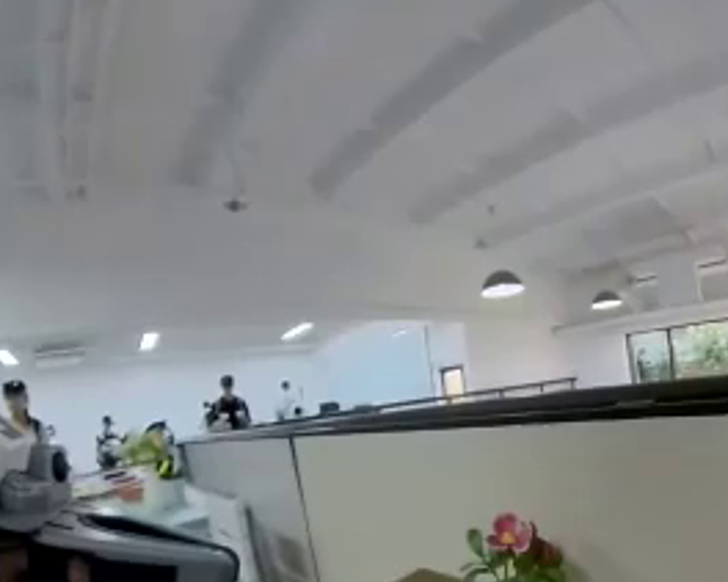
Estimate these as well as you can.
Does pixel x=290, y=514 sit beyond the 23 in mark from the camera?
Yep
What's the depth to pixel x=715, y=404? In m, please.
Roughly 0.296 m.
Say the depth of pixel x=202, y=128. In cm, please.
The depth is 360.0 cm.
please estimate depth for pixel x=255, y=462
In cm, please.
I'd estimate 134.8 cm.
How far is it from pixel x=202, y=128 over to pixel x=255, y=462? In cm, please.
Close to 310.4 cm.
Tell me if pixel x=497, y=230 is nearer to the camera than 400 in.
Yep
